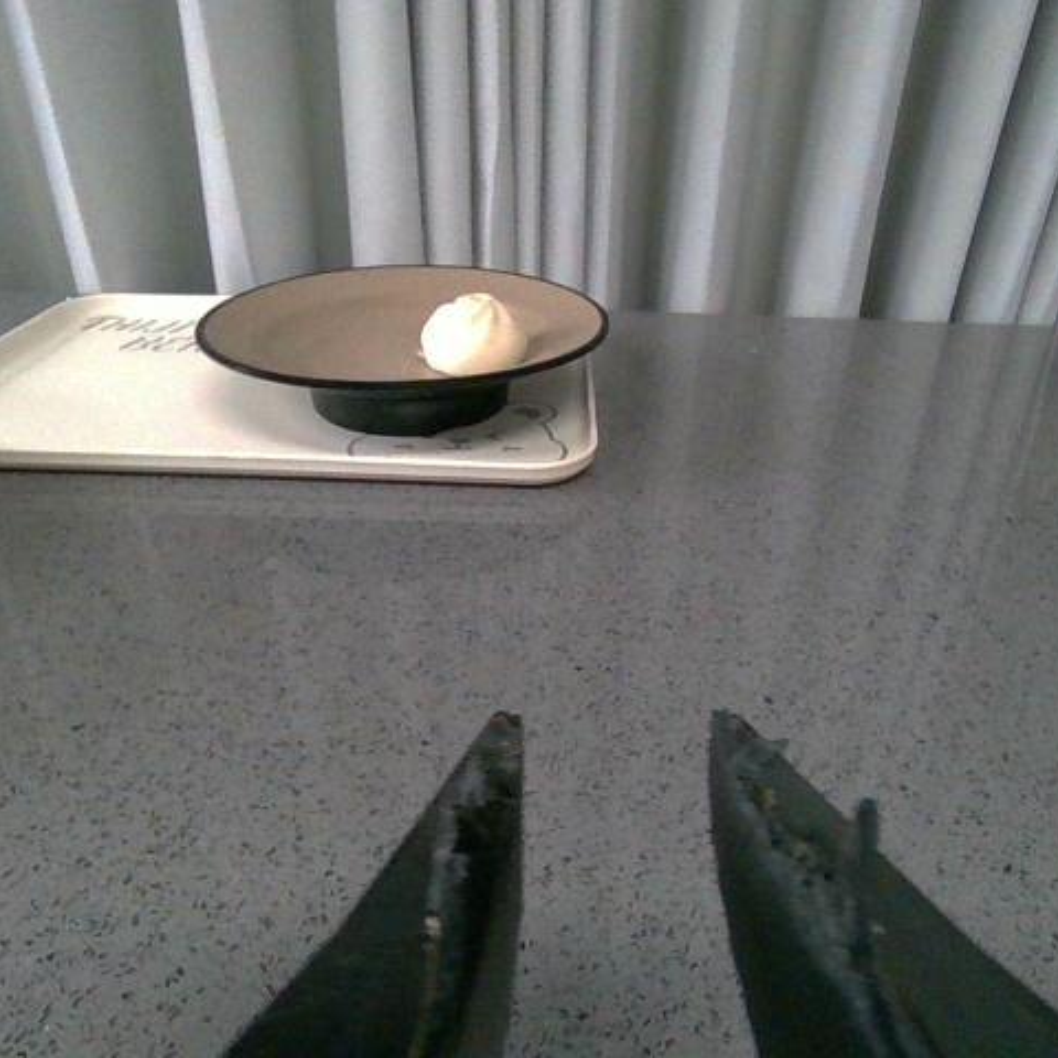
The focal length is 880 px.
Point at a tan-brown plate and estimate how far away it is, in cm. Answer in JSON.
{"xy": [331, 331], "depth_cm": 53.4}
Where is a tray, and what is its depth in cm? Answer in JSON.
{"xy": [100, 384], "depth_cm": 54.1}
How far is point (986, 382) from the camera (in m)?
0.58
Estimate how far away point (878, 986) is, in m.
0.06
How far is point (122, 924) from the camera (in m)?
0.22
